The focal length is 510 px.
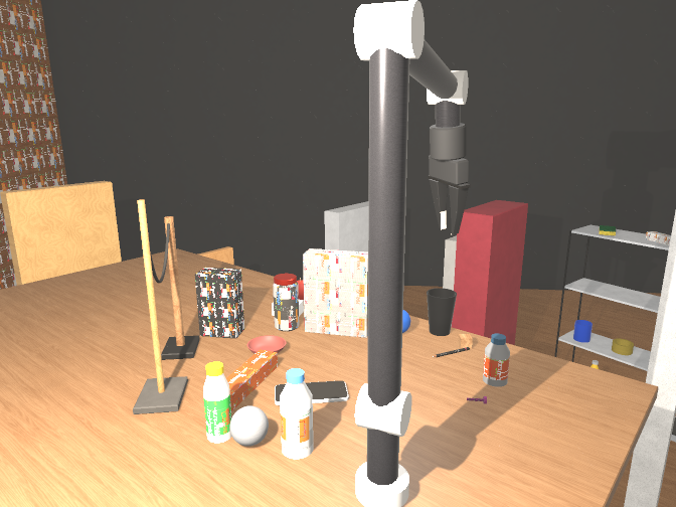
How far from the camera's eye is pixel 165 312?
149.6 cm

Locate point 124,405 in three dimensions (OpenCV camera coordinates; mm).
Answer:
(-424, 302, 1023)

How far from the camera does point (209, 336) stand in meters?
1.332

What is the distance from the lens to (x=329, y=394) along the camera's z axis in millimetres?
1043

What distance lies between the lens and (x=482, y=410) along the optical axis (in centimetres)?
99.8

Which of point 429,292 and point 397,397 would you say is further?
point 429,292

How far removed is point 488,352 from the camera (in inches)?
42.48

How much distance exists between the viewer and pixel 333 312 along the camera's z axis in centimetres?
132.4

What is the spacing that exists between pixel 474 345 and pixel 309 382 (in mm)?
443

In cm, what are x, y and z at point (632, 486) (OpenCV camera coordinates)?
(113.4, 89.7, 197.1)

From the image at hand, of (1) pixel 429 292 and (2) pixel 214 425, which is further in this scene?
(1) pixel 429 292

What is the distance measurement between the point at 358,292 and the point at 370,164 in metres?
0.689

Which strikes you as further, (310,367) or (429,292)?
(429,292)

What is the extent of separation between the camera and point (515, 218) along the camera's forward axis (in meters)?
2.464

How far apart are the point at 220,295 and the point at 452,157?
2.183ft

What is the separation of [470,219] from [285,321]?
1.272 m

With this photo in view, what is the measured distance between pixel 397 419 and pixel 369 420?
0.138 feet

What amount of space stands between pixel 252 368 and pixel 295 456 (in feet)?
0.890

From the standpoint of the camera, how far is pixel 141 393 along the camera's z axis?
103.8 centimetres

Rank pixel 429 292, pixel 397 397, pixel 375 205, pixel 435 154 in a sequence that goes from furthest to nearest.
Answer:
pixel 429 292 → pixel 435 154 → pixel 397 397 → pixel 375 205

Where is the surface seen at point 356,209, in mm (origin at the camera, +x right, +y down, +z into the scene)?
(105, -247, 2893)

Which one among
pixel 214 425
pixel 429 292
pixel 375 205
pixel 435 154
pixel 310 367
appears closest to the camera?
pixel 375 205

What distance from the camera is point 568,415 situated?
38.58 inches
